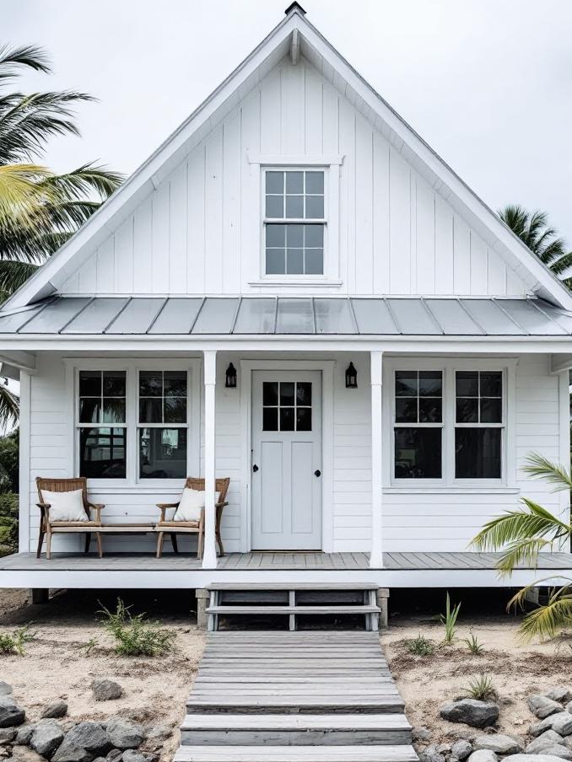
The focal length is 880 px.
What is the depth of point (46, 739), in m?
6.227
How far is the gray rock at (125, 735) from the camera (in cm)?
628.5
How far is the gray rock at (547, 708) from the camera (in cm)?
665.6
